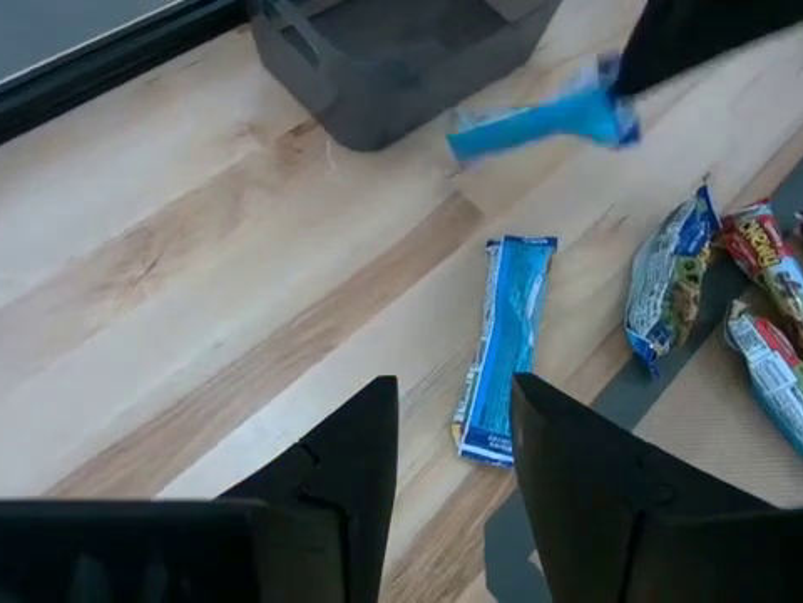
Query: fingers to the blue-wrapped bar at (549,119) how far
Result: 7.4 in
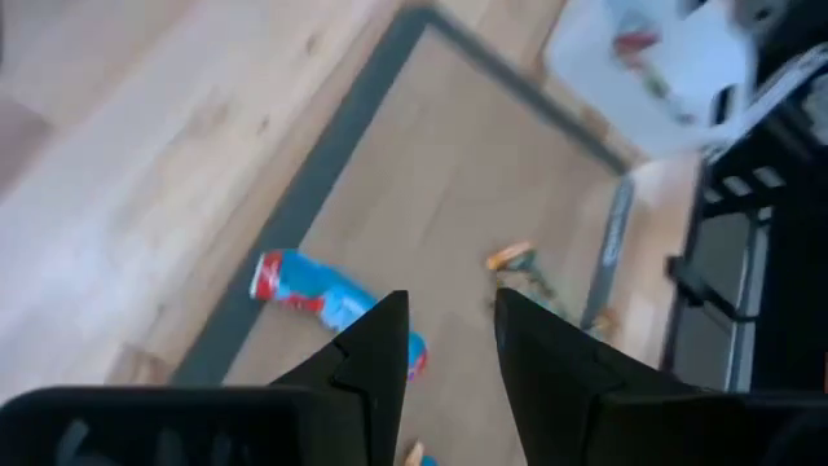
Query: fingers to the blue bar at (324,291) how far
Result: 6.6 in
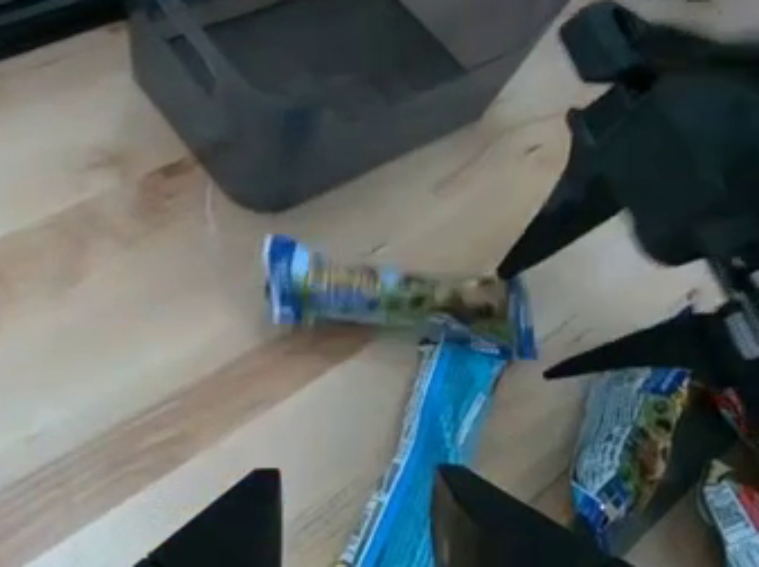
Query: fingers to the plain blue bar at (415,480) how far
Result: 7.3 in
